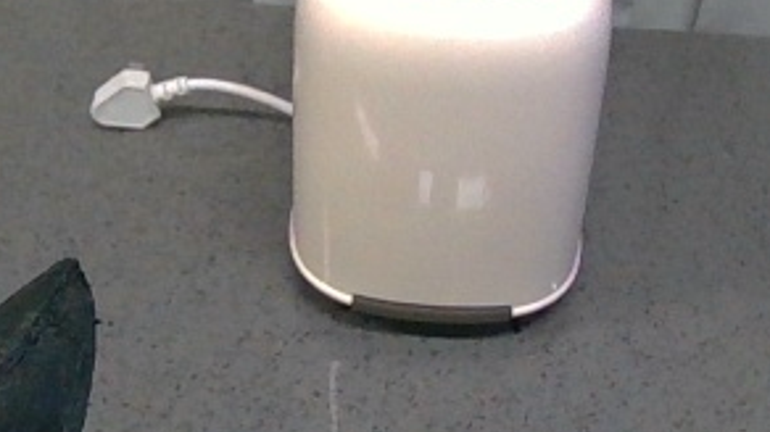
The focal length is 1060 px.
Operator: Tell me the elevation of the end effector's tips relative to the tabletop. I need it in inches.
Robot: 10.8 in
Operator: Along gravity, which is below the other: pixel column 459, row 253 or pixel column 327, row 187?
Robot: pixel column 459, row 253
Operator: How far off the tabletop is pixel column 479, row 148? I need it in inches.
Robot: 4.2 in
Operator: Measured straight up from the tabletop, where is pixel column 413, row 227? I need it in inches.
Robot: 2.6 in
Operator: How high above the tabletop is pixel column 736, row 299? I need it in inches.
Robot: 0.0 in
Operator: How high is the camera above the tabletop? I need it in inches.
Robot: 13.7 in
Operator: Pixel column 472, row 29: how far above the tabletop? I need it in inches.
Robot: 6.2 in
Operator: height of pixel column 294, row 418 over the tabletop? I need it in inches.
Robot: 0.0 in
